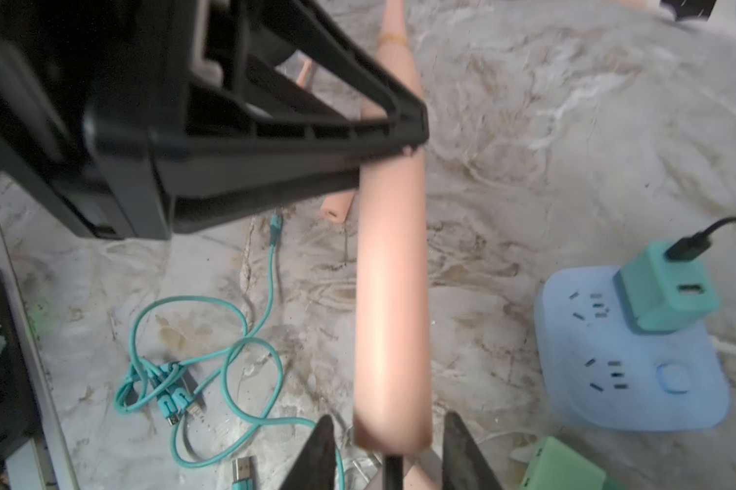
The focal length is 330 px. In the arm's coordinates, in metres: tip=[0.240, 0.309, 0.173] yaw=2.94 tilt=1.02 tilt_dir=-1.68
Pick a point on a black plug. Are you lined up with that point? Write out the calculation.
Black plug: pixel (392, 478)
Where the gripper would land, going straight down: (394, 432)
Offset right in the image ≈ -0.002 m
Offset up in the image ≈ -0.011 m
Image right, in the arm's axes = (cos(yaw), sin(yaw)) = (cos(2.94), sin(2.94)) = (-0.980, 0.200)
Image up, in the arm's axes = (-sin(yaw), cos(yaw)) = (-0.200, -0.980)
Move = offset right × image right + offset up × image up = -0.002 × (-0.980, 0.200) + (-0.011) × (-0.200, -0.980) = (0.004, 0.010) m
New position = tip + move = (0.240, 0.309) + (0.004, 0.010) = (0.244, 0.319) m
Length of the move = √(0.004² + 0.010²) = 0.011 m
Lined up (within 0.02 m)? 0.011 < 0.02, so yes
